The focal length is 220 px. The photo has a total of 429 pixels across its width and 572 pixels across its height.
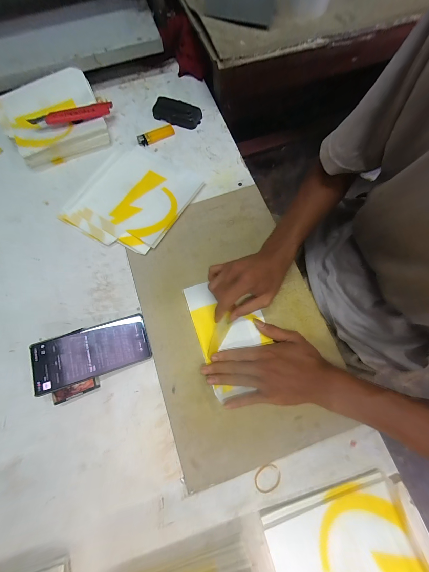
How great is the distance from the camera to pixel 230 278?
0.309m

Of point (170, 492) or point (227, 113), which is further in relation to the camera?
point (227, 113)

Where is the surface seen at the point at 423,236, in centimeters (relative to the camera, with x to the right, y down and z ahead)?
(23.9, -5.7, 24.6)

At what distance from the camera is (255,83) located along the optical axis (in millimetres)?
457

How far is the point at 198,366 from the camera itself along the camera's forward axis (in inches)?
13.47

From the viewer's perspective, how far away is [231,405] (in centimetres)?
31.8

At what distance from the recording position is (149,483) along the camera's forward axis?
0.302m

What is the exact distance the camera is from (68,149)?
43.8cm

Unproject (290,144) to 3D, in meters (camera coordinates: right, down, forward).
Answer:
(0.418, -0.776, 1.179)

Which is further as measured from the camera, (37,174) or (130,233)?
(37,174)

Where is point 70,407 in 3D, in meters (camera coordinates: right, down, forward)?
(-0.218, 0.185, 0.329)

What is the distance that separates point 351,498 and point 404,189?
15.61 inches

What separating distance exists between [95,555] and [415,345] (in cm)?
58.6

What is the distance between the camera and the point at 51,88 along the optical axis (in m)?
0.456

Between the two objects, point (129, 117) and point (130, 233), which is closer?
point (130, 233)

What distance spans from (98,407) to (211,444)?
0.584 feet

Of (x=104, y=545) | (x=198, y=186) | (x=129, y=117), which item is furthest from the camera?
(x=129, y=117)

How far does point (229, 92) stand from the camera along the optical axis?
0.464 metres

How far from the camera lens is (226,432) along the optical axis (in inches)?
12.44

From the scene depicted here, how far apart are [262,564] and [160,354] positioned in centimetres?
29.3

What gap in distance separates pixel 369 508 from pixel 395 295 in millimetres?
284

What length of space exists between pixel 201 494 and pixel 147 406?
13.8cm

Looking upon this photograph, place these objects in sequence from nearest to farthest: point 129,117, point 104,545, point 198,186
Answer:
point 104,545 → point 198,186 → point 129,117
